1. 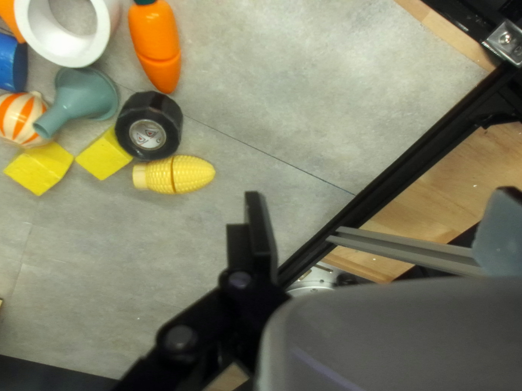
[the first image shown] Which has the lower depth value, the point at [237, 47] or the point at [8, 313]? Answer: the point at [237, 47]
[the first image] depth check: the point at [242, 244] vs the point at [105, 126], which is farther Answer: the point at [105, 126]
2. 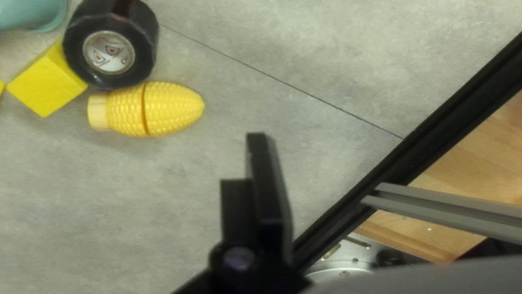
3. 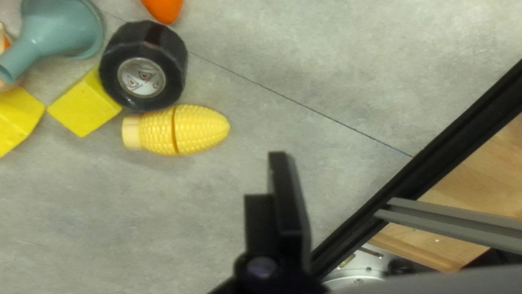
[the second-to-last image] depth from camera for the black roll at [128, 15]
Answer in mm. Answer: approx. 320 mm
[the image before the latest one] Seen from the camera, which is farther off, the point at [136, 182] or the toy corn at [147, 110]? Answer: the point at [136, 182]
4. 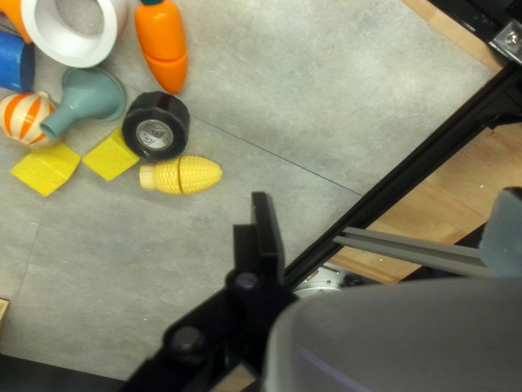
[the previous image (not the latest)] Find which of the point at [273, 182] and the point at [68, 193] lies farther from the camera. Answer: the point at [68, 193]
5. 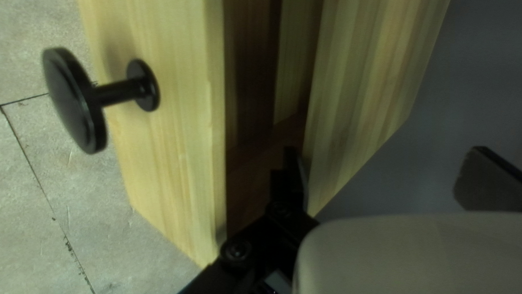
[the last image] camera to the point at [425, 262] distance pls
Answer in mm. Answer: approx. 68 mm
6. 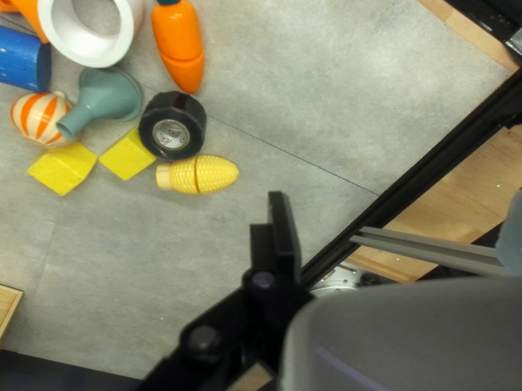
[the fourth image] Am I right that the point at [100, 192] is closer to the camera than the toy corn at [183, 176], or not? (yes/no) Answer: no
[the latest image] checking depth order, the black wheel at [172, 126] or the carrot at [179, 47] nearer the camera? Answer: the carrot
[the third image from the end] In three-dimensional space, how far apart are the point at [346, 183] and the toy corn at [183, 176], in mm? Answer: approx. 170 mm
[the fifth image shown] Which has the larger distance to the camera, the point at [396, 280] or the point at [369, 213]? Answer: the point at [369, 213]
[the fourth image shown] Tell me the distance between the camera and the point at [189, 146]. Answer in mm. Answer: approx. 380 mm
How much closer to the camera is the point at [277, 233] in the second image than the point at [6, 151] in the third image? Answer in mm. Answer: 268 mm
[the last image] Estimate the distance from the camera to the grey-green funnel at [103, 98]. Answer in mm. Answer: approx. 319 mm
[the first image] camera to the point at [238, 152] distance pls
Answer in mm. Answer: approx. 388 mm
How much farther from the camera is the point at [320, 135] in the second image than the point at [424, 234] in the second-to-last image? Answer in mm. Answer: 351 mm
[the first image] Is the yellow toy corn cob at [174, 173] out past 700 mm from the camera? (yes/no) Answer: no
